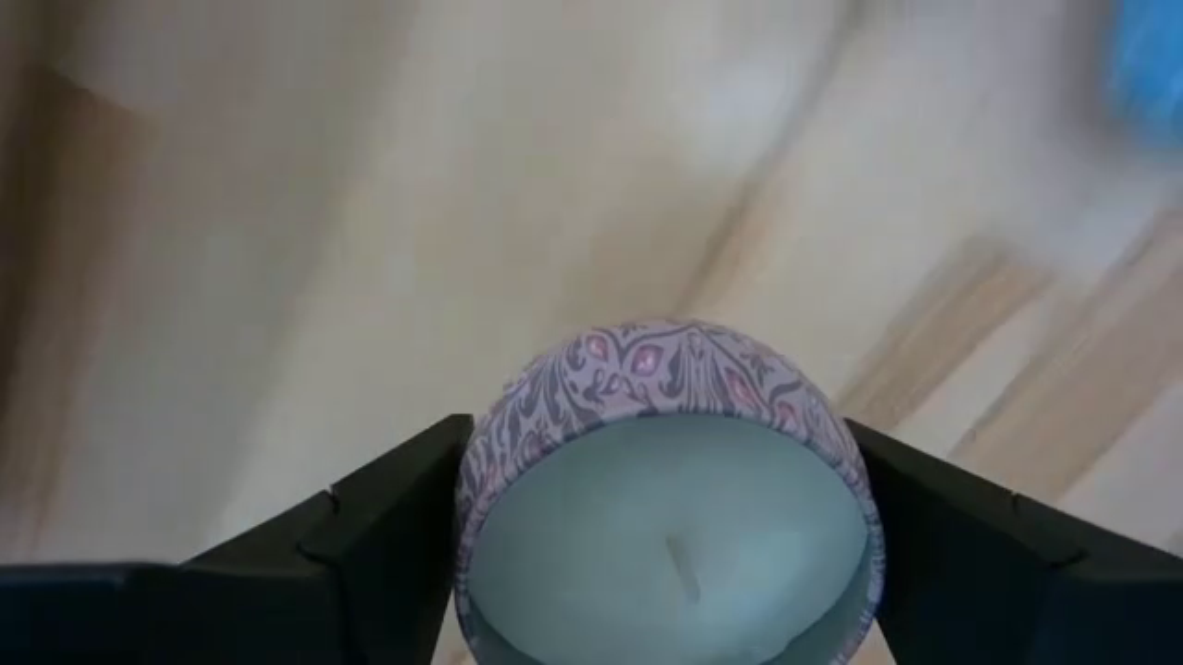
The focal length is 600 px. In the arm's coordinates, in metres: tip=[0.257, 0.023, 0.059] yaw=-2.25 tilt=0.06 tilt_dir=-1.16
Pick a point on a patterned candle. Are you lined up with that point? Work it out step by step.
Patterned candle: pixel (670, 499)
Going straight down, the gripper lands at: (652, 441)
Gap right in the picture ≈ -0.001 m
Gap up in the picture ≈ 0.004 m
Picture right, in the arm's axes = (cos(yaw), sin(yaw)) = (cos(-2.25), sin(-2.25)) = (-0.628, -0.778)
Picture up, in the arm's axes = (-sin(yaw), cos(yaw)) = (0.778, -0.628)
Move = gap right × picture right + gap up × picture up = -0.001 × (-0.628, -0.778) + 0.004 × (0.778, -0.628) = (0.004, -0.002) m
New position = tip + move = (0.257, 0.023) + (0.004, -0.002) = (0.261, 0.021) m
Distance to move = √(0.004² + (-0.002)²) = 0.004 m
Lined up (within 0.02 m)? 0.004 < 0.02, so yes
